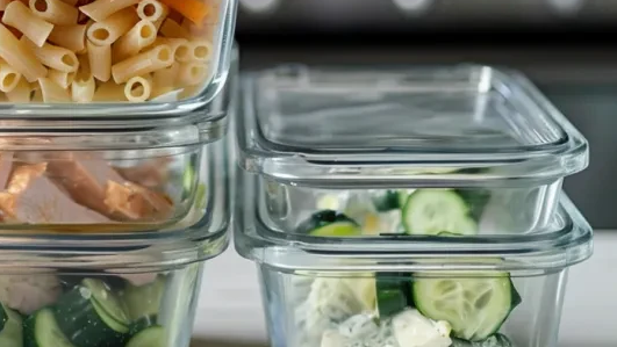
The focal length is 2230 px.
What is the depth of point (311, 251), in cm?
77.7
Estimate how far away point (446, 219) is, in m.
0.802
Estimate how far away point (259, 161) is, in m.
0.803
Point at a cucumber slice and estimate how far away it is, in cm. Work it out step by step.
Pixel: (466, 303)
Edge pixels: (414, 297), (514, 308)
Size in the image = √((514 - 414)² + (308 - 297)²) = 101 px
Physical size ≈ 3.5 cm
Distance = focal length × physical size / size in the image = 2230 × 3.5 / 101 = 77.3 cm
